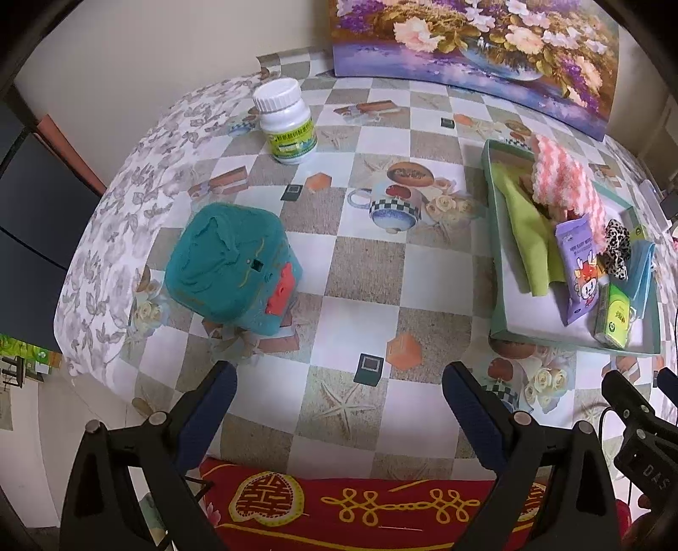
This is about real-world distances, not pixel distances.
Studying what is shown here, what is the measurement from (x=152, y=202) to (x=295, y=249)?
281 mm

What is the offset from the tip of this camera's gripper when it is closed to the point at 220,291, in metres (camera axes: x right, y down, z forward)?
(-0.072, -0.034, 0.018)

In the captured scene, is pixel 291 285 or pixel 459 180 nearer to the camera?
pixel 291 285

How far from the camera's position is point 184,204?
0.991 ft

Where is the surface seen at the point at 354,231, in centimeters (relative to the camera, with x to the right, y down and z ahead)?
(1.6, -5.8, 25.0)

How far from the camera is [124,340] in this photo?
0.245 metres

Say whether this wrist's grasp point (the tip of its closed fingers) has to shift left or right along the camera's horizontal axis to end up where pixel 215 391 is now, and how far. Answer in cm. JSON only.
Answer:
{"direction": "left", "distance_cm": 4.6}

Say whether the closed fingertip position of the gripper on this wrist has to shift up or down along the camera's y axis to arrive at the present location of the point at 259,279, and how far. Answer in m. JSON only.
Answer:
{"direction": "up", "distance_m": 0.042}

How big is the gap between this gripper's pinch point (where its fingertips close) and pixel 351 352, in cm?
8.4

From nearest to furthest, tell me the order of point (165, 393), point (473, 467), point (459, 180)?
point (473, 467) → point (165, 393) → point (459, 180)

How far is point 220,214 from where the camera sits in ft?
0.546

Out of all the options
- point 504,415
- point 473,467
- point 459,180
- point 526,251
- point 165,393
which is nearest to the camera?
point 504,415

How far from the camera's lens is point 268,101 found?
203 millimetres

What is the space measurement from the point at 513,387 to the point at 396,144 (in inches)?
11.87

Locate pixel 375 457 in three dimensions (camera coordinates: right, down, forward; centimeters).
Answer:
(3.0, 13.5, 17.8)

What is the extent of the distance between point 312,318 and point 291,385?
0.062 m

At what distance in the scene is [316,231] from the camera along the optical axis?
25.6 cm

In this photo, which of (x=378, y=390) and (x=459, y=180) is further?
(x=459, y=180)

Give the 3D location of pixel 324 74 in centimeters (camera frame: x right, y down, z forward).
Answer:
(-2.7, -43.1, 38.5)

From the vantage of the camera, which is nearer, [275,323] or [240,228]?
[240,228]

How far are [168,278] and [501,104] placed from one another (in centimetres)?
55.1

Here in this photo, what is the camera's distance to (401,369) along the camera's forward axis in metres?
0.202

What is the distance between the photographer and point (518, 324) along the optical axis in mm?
196

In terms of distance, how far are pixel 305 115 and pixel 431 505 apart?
14.06 inches

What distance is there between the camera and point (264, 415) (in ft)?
0.659

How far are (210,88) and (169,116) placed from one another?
129mm

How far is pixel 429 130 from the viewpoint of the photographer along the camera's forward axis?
29.0 cm
